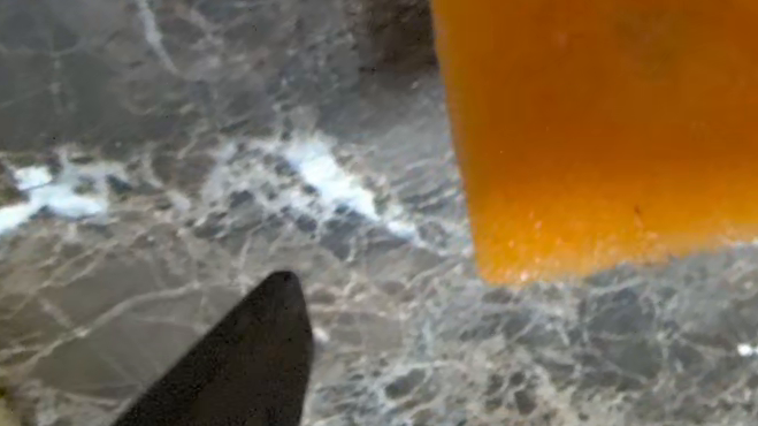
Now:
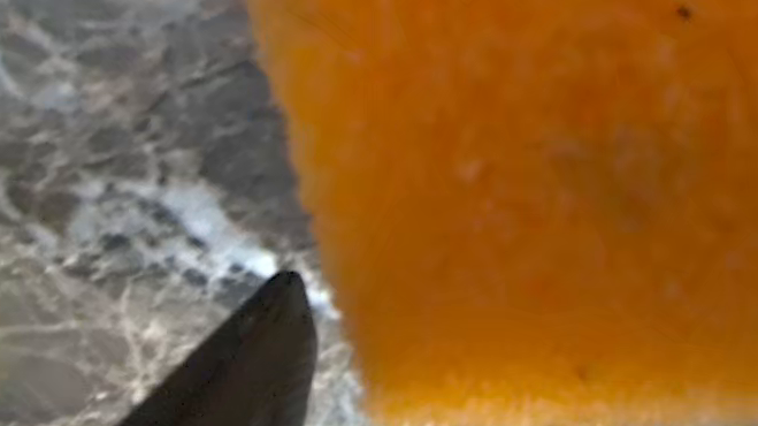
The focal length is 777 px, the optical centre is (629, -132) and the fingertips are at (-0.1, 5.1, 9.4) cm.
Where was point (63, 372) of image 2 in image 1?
[180, 335]
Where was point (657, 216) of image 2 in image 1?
[686, 67]
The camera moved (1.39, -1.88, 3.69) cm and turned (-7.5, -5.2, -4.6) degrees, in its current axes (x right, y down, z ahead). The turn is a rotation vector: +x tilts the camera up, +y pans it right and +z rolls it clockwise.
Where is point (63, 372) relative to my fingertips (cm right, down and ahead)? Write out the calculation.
Match in image 1: (180, 335)
Lens distortion: small
Corrected for the turn = (180, 335) rotated by (7.5, 5.2, 4.6) degrees = (265, 159)
Disparity in y = 159 − 372 = -213 px
Pixels from centre = 159 − (-132) = 291 px
Depth = (focal length × move down − pixels from centre × move ahead) / disparity = (777 × (-1.88) − 291 × 3.69) / (-213) = (-1460.76 − 1073.79) / (-213) = -2534.55 / (-213) = 11.9 cm
Right of the camera ≈ -8.7 cm
Down from the camera ≈ 7.2 cm
From the fingertips = (right, down, depth) − fingertips = (-8.7, 7.2, 11.9) − (-0.1, 5.1, 9.4) = (-8.6, 2.1, 2.5) cm
Between the fingers? no
